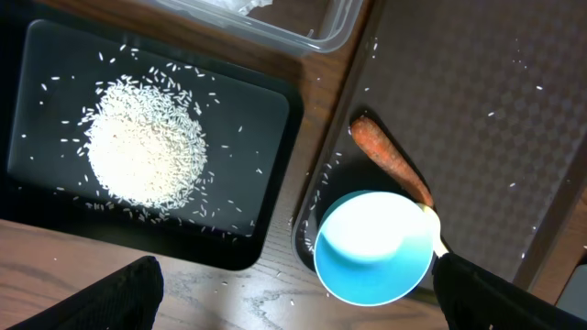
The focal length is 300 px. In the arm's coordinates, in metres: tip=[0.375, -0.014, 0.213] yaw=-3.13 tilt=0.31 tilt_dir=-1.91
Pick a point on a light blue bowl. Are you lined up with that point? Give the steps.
Light blue bowl: pixel (371, 253)
Spot straight below the gripper: (271, 163)
Offset right in the image ≈ 0.113 m
Offset up in the image ≈ -0.101 m
Image right, in the arm's axes = (cos(yaw), sin(yaw)) = (cos(-3.13), sin(-3.13)) = (-1.000, -0.012)
Image up, in the arm's axes = (-sin(yaw), cos(yaw)) = (0.012, -1.000)
Move = offset right × image right + offset up × image up = 0.113 × (-1.000, -0.012) + (-0.101) × (0.012, -1.000) = (-0.114, 0.100) m
New position = tip + move = (0.375, -0.014) + (-0.114, 0.100) = (0.261, 0.086) m
Distance to move = √((-0.114)² + 0.100²) = 0.152 m
Lined up (within 0.02 m)? 0.152 ≥ 0.02, so no
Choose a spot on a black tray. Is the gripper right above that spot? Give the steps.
Black tray: pixel (53, 42)
Spot straight below the gripper: (271, 163)
Offset right in the image ≈ -0.200 m
Offset up in the image ≈ 0.113 m
Image right, in the arm's axes = (cos(yaw), sin(yaw)) = (cos(-3.13), sin(-3.13)) = (-1.000, -0.012)
Image up, in the arm's axes = (-sin(yaw), cos(yaw)) = (0.012, -1.000)
Move = offset right × image right + offset up × image up = -0.200 × (-1.000, -0.012) + 0.113 × (0.012, -1.000) = (0.201, -0.111) m
New position = tip + move = (0.375, -0.014) + (0.201, -0.111) = (0.576, -0.125) m
Distance to move = √(0.201² + (-0.111)²) = 0.230 m
Lined up (within 0.02 m)? 0.230 ≥ 0.02, so no
